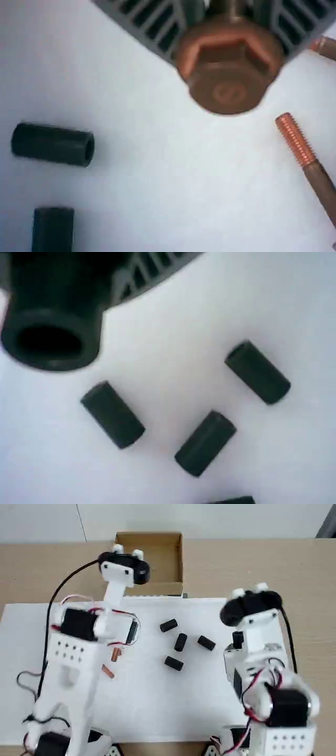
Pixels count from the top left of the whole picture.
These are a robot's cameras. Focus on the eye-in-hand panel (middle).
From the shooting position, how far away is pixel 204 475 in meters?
0.269

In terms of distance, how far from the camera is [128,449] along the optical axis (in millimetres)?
273

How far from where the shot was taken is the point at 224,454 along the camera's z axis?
0.276 meters

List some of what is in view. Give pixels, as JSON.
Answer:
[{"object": "black sleeve", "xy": [113, 415]}]
